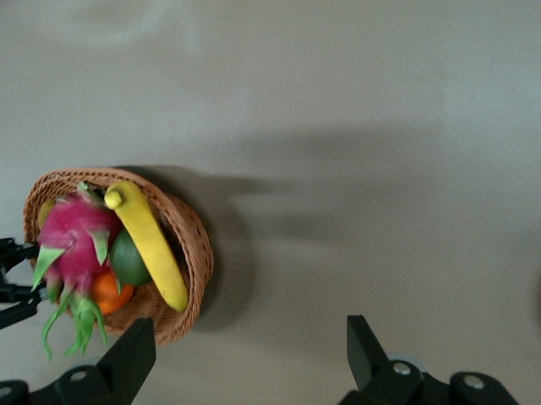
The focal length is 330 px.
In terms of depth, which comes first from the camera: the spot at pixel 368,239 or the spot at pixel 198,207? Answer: The spot at pixel 368,239 is closer.
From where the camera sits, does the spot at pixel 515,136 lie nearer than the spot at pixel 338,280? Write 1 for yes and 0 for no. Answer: 1
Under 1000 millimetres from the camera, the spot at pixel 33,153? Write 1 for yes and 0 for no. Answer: 1
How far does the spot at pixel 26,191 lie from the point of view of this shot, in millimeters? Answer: About 600 millimetres from the camera.
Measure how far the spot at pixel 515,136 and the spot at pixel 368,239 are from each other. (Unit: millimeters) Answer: They're about 163 millimetres apart.
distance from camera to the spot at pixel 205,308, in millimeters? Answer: 480 millimetres or so.
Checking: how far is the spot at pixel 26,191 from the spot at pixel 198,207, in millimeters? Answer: Approximately 389 millimetres.
